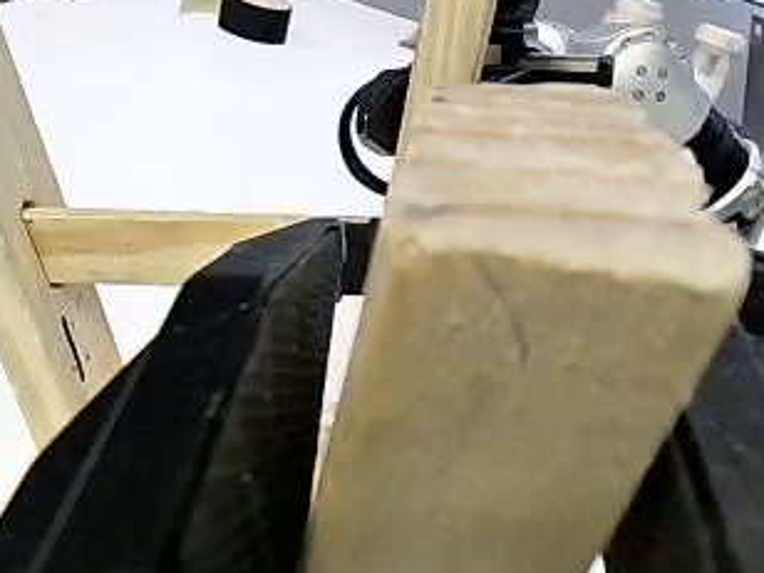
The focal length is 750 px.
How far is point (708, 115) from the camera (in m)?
0.416
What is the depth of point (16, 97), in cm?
22.2
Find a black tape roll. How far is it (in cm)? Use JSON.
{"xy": [254, 13], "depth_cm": 92.9}
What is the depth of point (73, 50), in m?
0.714
